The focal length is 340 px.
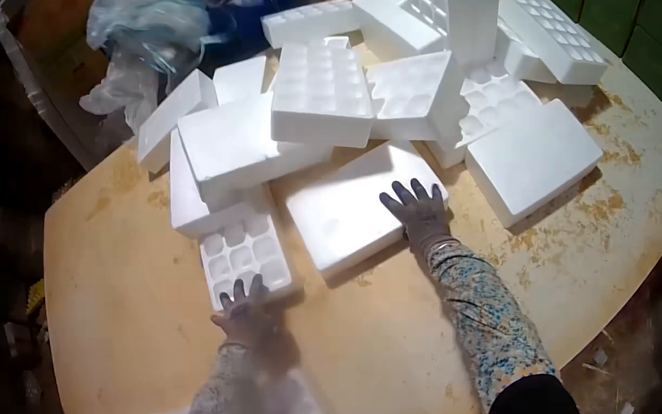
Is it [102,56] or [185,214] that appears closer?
[185,214]

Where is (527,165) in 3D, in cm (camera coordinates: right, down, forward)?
(41.1, -8.0, 60.9)

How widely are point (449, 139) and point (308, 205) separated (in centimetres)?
32.6

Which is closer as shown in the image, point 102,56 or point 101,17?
point 101,17

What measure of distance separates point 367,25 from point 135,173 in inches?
33.84

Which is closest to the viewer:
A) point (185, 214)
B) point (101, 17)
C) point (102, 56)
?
point (185, 214)

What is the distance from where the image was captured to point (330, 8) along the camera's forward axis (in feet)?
2.893

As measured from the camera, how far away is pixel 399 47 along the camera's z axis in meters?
0.747

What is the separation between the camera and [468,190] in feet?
2.252

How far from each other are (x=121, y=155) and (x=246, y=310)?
886mm

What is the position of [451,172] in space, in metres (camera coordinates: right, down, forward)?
(0.266, -0.074, 0.702)

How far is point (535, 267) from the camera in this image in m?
0.582

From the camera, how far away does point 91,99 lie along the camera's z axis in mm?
913

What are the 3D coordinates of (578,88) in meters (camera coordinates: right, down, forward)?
(0.692, -0.307, 0.694)

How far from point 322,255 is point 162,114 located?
0.659 metres

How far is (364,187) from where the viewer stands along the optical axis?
669mm

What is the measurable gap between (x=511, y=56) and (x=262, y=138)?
24.23 inches

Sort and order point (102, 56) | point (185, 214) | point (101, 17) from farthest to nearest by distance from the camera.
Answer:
point (102, 56), point (101, 17), point (185, 214)

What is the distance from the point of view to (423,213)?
579mm

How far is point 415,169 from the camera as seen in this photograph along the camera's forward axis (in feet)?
2.146

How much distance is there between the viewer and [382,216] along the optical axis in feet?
2.024

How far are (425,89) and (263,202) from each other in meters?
0.400
